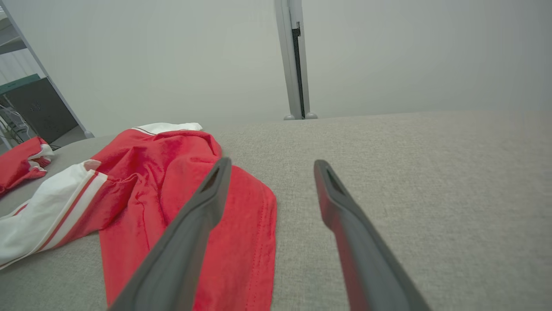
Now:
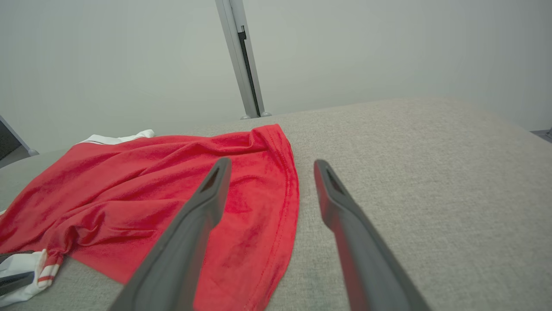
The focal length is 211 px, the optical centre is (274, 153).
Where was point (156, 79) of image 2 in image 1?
[206, 74]
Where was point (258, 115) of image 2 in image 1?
[303, 115]
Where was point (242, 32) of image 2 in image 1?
[297, 28]
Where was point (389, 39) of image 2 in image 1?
[460, 42]
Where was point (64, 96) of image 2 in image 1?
[121, 84]
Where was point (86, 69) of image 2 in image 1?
[142, 60]
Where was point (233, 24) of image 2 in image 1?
[289, 20]
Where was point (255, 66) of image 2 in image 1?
[305, 65]
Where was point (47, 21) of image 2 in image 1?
[111, 12]
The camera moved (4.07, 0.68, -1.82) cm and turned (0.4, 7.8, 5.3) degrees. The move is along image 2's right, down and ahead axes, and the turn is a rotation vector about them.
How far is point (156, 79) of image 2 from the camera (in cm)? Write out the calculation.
In image 1: (206, 74)
Lens distortion: small
Without the rotation = (206, 74) rotated by (-0.4, -7.8, -5.3) degrees = (165, 79)
Disparity in x = 165 - 156 = 9 px, too small to triangulate
Depth ≈ 63.4 cm
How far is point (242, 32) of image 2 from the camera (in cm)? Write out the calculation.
In image 1: (297, 28)
Lens distortion: small
Without the rotation = (297, 28) rotated by (-0.4, -7.8, -5.3) degrees = (257, 30)
Disparity in x = 257 - 242 = 15 px
Pixels from centre = 257 - 274 = -17 px
Depth = (focal length × move right - pixels from centre × move ahead) / disparity = (211 × 4.07 - (-17) × (-1.82)) / 15 = (858.77 - 30.94) / 15 = 827.83 / 15 = 55.2 cm
